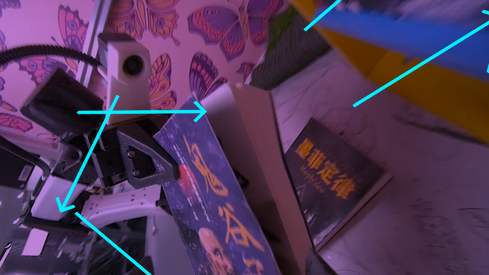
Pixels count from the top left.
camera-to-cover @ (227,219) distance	15.2 cm
